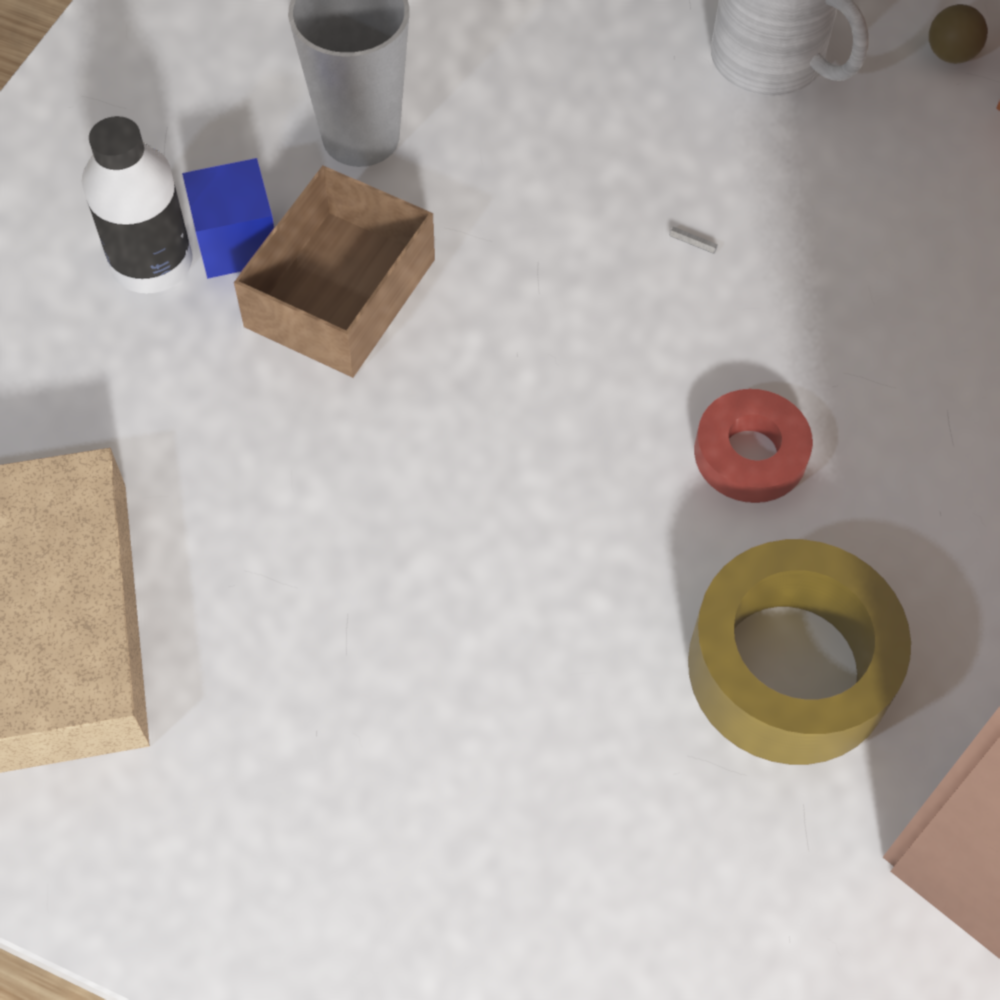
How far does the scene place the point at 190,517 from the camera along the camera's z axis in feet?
3.098

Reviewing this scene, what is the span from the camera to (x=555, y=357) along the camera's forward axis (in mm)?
1002

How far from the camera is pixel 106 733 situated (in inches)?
33.36

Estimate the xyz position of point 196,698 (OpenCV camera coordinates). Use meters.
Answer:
(-0.169, 0.110, 0.890)

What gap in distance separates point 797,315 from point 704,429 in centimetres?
12.0

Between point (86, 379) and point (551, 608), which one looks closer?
point (551, 608)

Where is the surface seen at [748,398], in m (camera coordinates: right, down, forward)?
(0.150, -0.061, 0.966)

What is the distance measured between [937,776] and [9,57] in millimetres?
1507

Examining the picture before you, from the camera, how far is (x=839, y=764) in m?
0.875

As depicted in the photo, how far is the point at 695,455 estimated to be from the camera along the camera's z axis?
3.165 ft

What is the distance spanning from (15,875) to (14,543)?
0.179 m

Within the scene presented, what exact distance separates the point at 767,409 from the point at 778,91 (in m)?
0.271

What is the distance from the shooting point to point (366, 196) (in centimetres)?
101.3

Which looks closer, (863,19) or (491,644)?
(491,644)

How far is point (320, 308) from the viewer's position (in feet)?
3.326

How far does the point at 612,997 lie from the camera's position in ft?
2.671

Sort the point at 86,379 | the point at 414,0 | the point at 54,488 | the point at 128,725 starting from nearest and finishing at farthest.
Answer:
1. the point at 128,725
2. the point at 54,488
3. the point at 86,379
4. the point at 414,0
